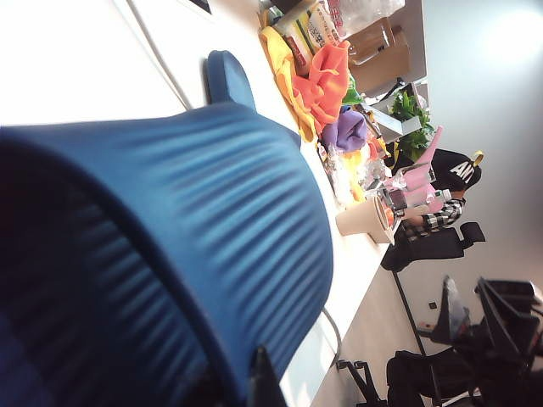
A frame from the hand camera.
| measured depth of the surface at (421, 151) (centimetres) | 150.6 |
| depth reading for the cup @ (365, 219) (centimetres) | 78.5 |
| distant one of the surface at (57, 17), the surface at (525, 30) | surface at (525, 30) |
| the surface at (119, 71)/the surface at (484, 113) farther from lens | surface at (484, 113) |
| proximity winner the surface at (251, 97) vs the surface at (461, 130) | surface at (251, 97) |
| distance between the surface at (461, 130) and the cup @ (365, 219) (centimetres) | 286.2 |
